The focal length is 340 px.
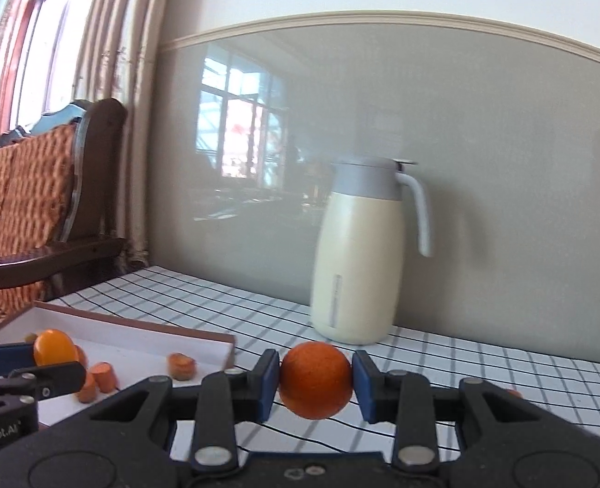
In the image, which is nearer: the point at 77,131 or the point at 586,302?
the point at 586,302

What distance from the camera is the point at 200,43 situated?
2.288ft

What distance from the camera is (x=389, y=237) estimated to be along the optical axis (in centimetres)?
46.8

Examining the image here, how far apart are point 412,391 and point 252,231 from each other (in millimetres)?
636

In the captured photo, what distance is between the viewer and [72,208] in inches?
26.07

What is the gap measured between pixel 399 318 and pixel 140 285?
51.1 centimetres

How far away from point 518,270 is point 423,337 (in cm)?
20.5

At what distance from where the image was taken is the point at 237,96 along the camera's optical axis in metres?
0.677

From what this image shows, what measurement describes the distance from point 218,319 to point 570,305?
614 mm

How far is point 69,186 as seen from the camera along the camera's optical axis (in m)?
0.661

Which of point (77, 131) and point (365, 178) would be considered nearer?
point (365, 178)

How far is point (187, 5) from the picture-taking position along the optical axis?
2.370ft

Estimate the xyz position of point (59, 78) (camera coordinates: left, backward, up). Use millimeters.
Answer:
(1086, -1149, 774)

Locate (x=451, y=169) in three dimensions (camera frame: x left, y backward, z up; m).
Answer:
(-0.251, -0.532, 0.130)

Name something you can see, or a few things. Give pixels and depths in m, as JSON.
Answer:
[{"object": "worktop", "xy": [555, 392], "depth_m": 0.357}]

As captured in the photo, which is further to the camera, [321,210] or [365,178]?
[321,210]

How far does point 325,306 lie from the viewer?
497 millimetres

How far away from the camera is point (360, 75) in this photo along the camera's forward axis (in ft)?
1.871
